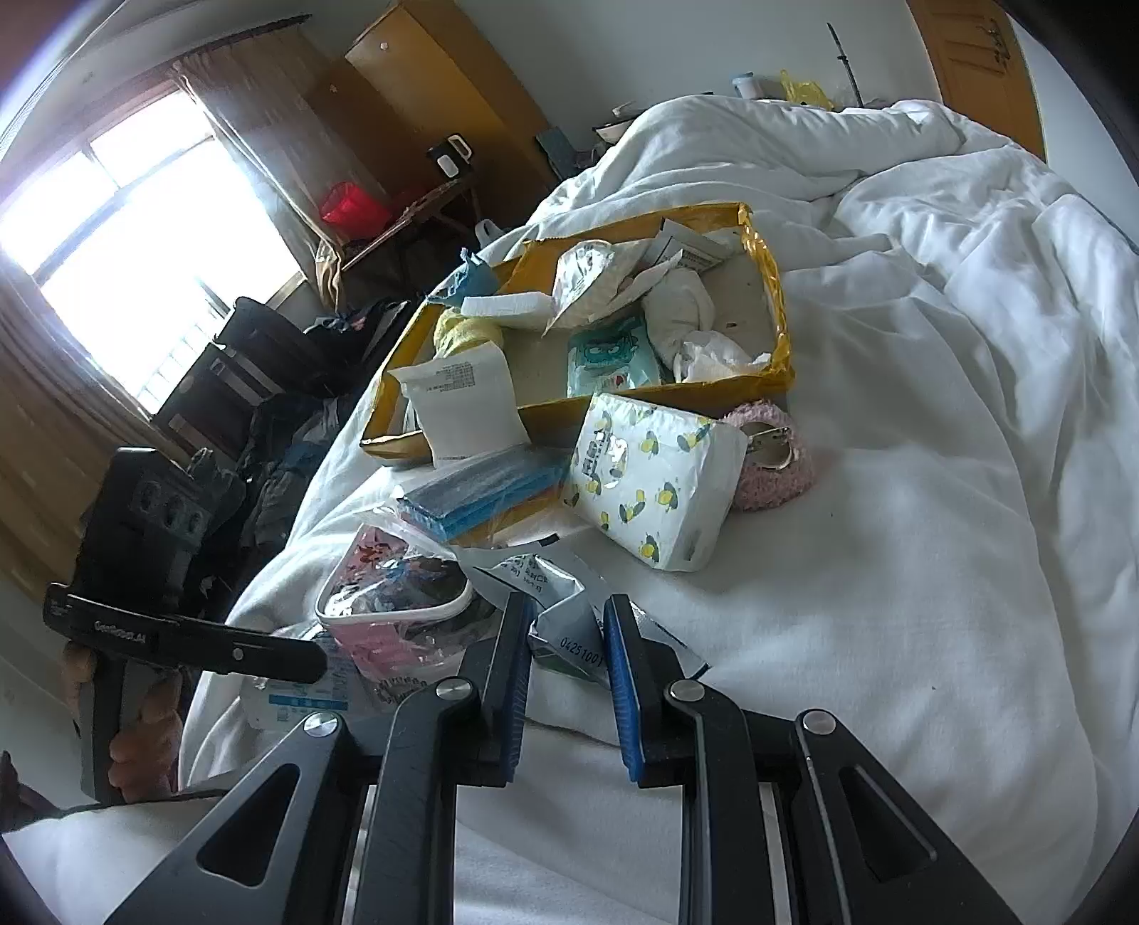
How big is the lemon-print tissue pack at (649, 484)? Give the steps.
Physical size ≈ 5.7 cm
Opposite edges: (629, 551), (673, 409)
Apparent size = √((673 - 629)² + (551 - 409)²) = 149 px
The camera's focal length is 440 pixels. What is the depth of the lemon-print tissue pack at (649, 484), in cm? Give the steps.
Depth = focal length · physical size / apparent size = 440 · 5.7 / 149 = 16.8 cm
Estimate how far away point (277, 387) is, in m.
1.483
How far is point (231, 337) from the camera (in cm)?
126.4
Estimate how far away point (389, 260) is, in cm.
204.0
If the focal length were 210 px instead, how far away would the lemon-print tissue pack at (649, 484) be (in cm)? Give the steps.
Depth = focal length · physical size / apparent size = 210 · 5.7 / 149 = 8.0 cm
